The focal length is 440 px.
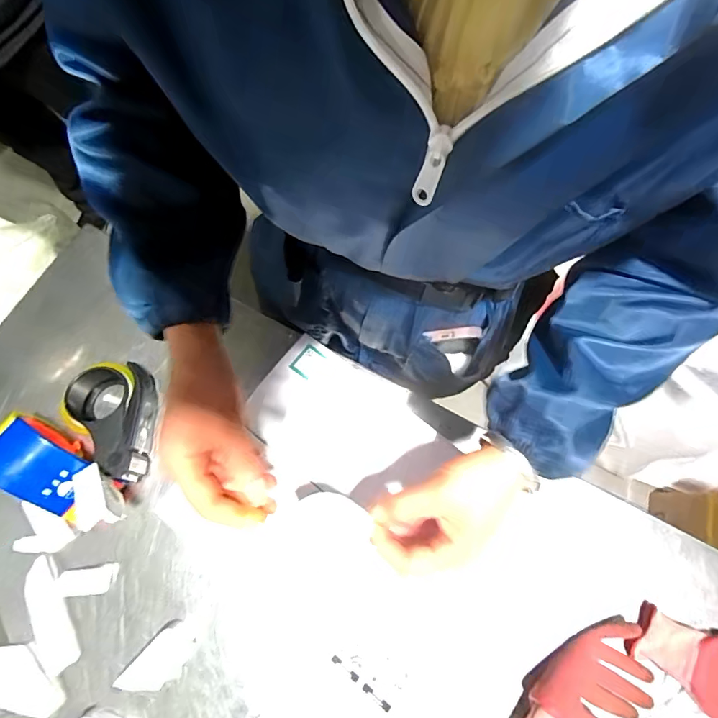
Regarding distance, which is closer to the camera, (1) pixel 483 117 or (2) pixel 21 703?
(1) pixel 483 117

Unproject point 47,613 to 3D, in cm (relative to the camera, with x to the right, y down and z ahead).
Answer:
(-38.8, 31.6, 55.0)

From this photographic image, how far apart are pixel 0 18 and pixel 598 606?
1.29 m

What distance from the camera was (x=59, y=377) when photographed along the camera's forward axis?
25.31 inches

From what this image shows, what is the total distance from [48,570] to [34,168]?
4.883 feet

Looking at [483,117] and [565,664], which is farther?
[565,664]

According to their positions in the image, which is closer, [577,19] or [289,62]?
[577,19]

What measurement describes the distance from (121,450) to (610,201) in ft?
1.86

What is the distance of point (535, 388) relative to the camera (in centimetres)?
29.6

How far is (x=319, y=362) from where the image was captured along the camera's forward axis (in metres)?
0.49

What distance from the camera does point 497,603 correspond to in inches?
23.11

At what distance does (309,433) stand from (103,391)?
35.3 centimetres

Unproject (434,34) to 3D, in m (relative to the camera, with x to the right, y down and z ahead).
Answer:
(0.029, -0.124, 0.169)

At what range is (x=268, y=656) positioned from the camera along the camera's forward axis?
543 mm

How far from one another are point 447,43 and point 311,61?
0.06 m

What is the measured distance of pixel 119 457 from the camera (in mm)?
547

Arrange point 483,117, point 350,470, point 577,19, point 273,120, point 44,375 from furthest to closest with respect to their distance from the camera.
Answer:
point 44,375 → point 350,470 → point 273,120 → point 483,117 → point 577,19

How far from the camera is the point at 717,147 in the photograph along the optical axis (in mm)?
199

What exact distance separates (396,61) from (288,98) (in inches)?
2.77

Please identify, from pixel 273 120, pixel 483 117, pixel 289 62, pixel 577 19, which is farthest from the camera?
pixel 273 120

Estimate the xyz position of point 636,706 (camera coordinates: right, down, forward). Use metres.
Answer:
(0.318, 0.399, 0.507)

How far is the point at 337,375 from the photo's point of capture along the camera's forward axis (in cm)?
48.5

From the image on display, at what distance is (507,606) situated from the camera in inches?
22.95
